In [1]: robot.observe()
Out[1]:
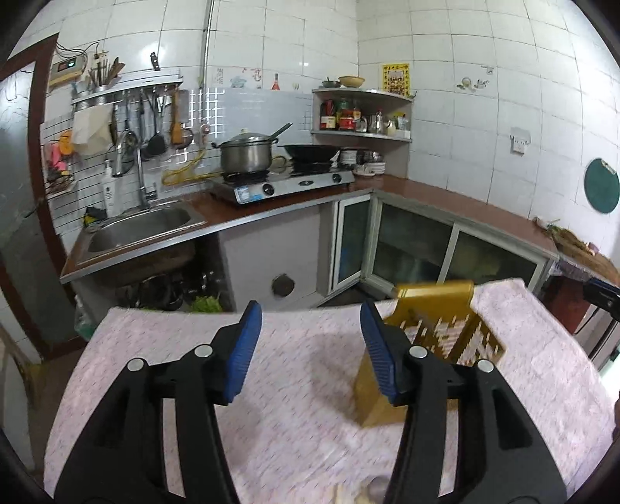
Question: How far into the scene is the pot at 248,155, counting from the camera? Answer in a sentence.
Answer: The depth is 0.962 meters.

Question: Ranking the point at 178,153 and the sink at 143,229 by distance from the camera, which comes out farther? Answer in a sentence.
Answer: It's the point at 178,153.

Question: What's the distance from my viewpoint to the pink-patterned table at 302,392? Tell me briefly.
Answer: Depth: 0.276 meters.

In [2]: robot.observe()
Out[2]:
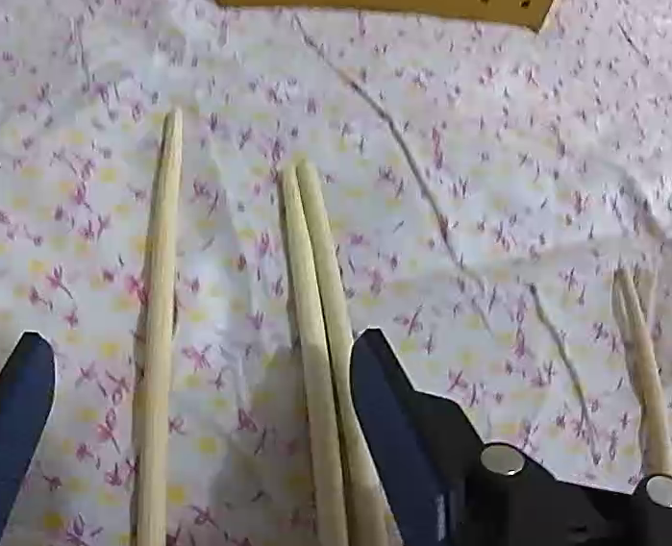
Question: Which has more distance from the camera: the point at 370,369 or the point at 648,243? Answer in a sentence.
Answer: My answer is the point at 648,243.

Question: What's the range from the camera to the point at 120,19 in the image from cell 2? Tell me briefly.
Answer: Roughly 0.185 meters.

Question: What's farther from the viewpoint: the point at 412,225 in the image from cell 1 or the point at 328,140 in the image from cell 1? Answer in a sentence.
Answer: It would be the point at 328,140 in the image from cell 1.

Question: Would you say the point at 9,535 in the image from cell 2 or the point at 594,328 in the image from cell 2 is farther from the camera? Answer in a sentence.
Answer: I think the point at 594,328 in the image from cell 2.

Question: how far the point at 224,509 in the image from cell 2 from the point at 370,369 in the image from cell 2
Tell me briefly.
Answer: Around 0.046 meters.

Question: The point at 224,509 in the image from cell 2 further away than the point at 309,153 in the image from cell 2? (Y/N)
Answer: N

